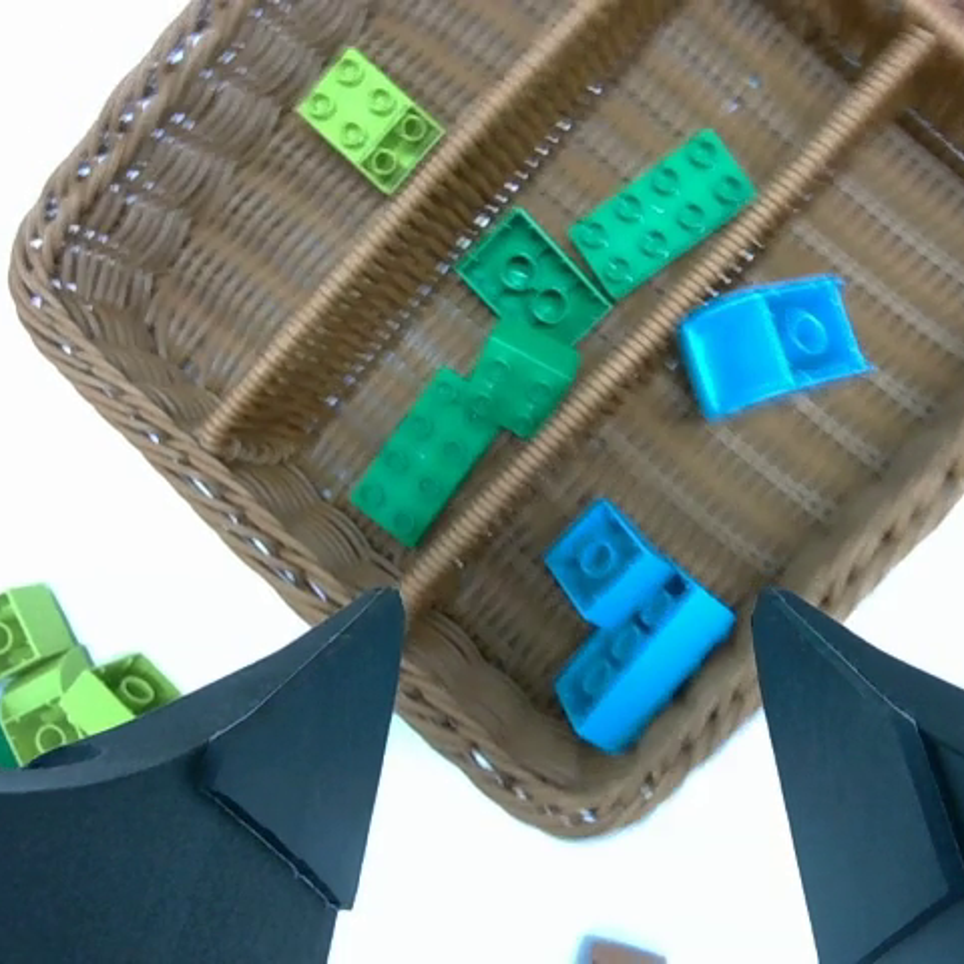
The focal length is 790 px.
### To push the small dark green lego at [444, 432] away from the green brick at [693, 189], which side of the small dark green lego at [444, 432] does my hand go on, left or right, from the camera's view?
right

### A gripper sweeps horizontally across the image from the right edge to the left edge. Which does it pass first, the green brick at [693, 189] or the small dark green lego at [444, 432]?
the green brick

